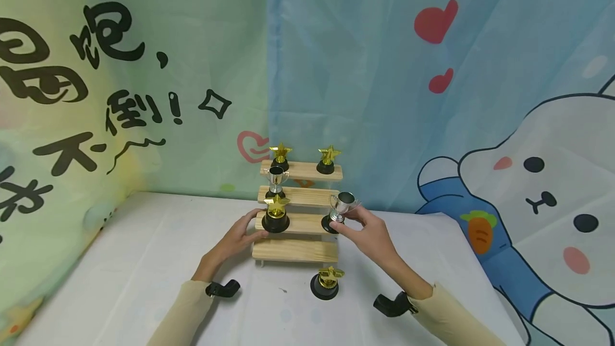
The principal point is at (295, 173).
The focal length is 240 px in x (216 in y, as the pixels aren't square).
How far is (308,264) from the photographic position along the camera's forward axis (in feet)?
1.97

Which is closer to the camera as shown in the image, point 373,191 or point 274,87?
point 274,87

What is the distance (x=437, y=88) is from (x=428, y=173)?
0.43 metres

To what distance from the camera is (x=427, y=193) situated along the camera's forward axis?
0.72 metres

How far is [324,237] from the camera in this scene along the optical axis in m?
0.66

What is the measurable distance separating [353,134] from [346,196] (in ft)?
0.64

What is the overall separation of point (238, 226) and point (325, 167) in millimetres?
261

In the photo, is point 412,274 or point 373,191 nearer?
point 412,274

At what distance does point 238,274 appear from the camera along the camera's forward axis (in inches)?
22.25

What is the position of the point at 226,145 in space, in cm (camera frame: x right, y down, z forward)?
(-17.6, -8.0, 61.4)

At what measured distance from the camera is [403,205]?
0.75 meters

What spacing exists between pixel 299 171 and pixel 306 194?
63 mm

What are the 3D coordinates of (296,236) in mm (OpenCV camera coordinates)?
(4, 175, 601)

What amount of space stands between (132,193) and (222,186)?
0.27 m

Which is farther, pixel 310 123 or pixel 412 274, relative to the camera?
pixel 310 123

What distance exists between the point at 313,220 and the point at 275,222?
9.1cm

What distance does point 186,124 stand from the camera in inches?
22.36

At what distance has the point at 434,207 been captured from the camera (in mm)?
757

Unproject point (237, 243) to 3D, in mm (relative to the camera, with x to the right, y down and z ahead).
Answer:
(-132, 175, 540)

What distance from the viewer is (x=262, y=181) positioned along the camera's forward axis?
2.302 ft

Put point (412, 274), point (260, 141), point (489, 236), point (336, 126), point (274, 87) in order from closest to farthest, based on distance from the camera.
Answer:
point (412, 274), point (274, 87), point (336, 126), point (260, 141), point (489, 236)

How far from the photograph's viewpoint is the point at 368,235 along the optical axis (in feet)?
1.34

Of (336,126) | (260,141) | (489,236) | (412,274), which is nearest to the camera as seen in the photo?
(412,274)
